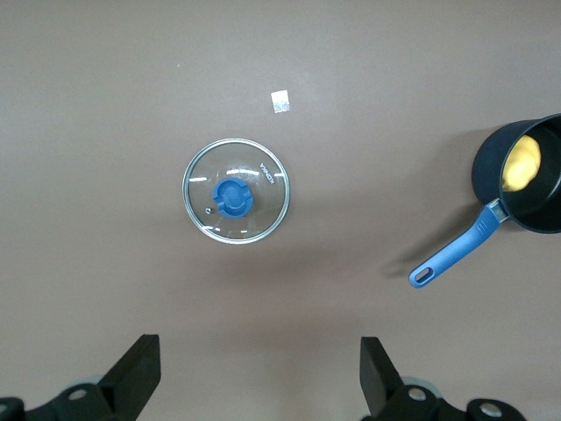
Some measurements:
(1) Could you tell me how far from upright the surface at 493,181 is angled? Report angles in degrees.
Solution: 4 deg
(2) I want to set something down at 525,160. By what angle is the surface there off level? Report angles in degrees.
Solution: 2 deg
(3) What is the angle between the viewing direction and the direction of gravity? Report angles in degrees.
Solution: 11 deg
